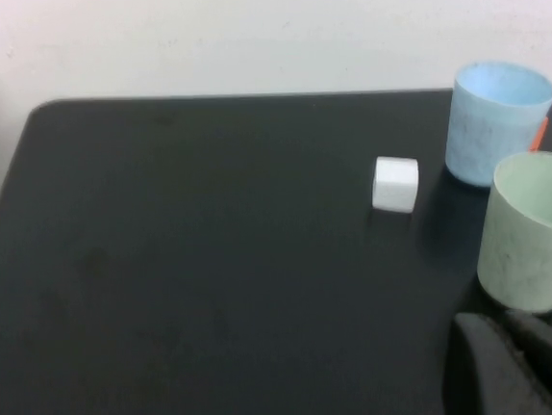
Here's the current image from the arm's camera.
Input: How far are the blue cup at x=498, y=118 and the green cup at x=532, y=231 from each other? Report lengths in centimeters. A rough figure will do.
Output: About 13 centimeters.
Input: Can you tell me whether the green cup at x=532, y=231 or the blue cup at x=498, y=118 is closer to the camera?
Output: The green cup.
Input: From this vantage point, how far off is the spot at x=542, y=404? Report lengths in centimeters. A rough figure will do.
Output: About 8 centimeters.
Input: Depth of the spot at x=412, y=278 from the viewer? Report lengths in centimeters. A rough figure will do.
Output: About 43 centimeters.
